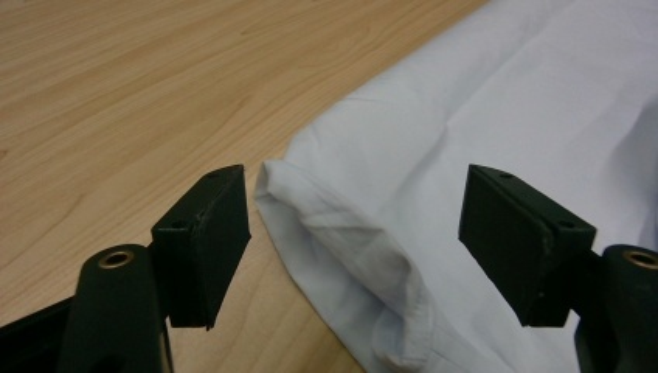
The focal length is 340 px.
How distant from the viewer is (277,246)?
0.166 m

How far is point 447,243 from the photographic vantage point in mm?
165

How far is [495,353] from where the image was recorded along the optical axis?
141 millimetres

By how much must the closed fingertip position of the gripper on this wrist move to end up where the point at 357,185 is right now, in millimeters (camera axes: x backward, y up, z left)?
(-51, 8, -4)

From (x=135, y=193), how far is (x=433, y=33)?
0.248 meters

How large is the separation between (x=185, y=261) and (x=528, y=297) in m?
0.077

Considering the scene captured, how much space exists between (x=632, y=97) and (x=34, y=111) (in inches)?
15.60

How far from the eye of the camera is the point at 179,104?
223 millimetres

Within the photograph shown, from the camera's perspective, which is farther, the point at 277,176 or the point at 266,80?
the point at 266,80

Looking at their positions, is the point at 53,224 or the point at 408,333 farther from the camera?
the point at 53,224

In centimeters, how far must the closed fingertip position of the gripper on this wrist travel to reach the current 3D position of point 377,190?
5.7

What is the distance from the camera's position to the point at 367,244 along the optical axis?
13.4 centimetres

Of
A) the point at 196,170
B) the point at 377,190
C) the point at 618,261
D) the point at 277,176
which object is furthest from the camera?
the point at 196,170

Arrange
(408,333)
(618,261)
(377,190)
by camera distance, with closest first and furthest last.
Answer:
(618,261) < (408,333) < (377,190)

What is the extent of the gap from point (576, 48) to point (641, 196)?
0.423 feet

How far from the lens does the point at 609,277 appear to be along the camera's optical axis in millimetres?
64

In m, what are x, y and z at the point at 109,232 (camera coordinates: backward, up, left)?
(-0.172, -0.023, 0.113)

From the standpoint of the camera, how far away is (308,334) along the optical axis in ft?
0.481

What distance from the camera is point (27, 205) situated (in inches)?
7.06

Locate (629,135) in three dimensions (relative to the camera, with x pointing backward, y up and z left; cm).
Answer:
(-20.6, 3.1, -18.5)

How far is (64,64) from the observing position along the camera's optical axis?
0.244 m

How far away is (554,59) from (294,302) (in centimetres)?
24.9

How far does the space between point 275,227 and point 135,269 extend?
0.106 m

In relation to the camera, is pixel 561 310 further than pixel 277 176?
No

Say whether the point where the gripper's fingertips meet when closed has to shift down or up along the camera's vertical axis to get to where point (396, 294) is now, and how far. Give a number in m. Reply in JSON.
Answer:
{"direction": "down", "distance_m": 0.035}

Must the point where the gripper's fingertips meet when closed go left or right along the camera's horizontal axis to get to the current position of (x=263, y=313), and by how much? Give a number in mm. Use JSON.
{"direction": "left", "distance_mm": 39}

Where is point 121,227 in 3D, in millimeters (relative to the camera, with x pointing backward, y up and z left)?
(-174, -21, 107)
